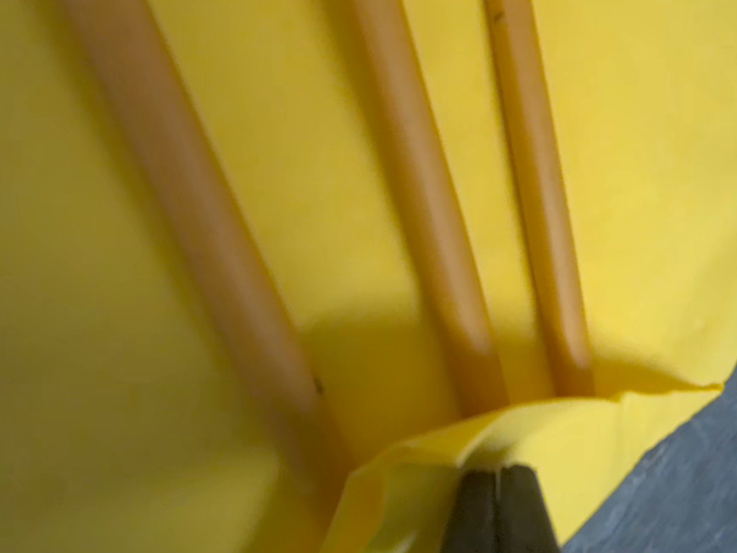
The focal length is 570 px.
[request] Depth reading at point (36, 227)?
[reply] approximately 7.1 centimeters
[request] Distance of point (633, 551) from the lens?
[reply] approximately 15.0 centimeters
[request] How far does point (624, 97) lie from the point of view of this shot?
[reply] approximately 9.9 centimeters
[request] Point (102, 428) — depth?
[reply] approximately 8.2 centimeters
[request] Point (633, 551) from point (502, 476), distance?
[reply] approximately 8.5 centimeters
[request] How far from the camera would you say point (592, 41) is?
[reply] approximately 9.2 centimeters
[request] need distance point (190, 496) to point (624, 97)
[reply] approximately 9.3 centimeters
